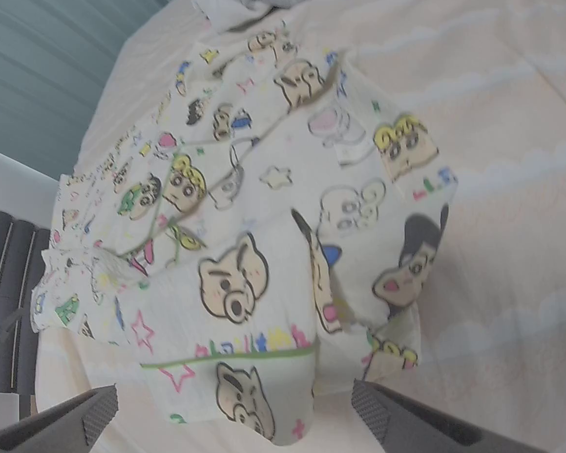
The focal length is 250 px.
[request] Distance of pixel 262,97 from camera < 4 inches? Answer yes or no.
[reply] no
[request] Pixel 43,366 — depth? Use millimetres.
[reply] about 236 millimetres
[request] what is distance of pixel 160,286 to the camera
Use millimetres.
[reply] about 138 millimetres
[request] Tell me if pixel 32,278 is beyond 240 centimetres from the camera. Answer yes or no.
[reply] no
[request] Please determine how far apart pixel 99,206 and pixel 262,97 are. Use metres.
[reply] about 0.289 metres
